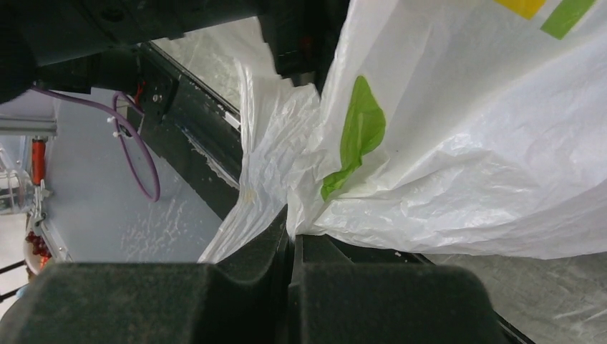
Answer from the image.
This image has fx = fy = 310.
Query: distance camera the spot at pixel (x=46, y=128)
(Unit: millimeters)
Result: 675 mm
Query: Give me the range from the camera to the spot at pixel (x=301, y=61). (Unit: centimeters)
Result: 13.4 cm
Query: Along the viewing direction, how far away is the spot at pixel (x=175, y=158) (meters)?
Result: 0.433 m
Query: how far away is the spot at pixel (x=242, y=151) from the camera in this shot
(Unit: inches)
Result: 14.3 in
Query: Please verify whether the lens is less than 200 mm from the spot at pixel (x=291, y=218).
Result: yep
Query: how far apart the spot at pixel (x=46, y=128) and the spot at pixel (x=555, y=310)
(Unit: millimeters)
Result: 899 mm
